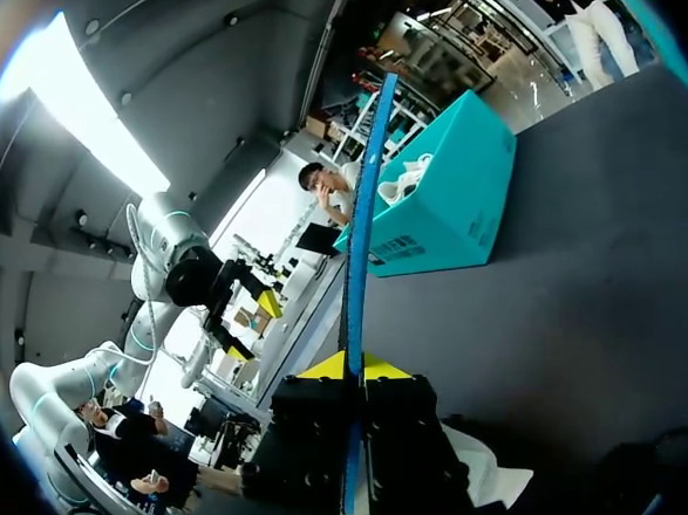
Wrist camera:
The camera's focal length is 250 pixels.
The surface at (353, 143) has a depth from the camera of 4.29 metres.
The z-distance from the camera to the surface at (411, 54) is 3.89 metres.
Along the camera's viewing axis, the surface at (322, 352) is 0.64 metres out.
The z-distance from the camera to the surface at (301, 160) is 4.83 metres.
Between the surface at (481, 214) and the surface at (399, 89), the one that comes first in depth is the surface at (481, 214).
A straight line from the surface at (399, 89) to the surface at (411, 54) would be 2.70 metres long.
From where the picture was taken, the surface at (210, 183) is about 4.32 metres away.
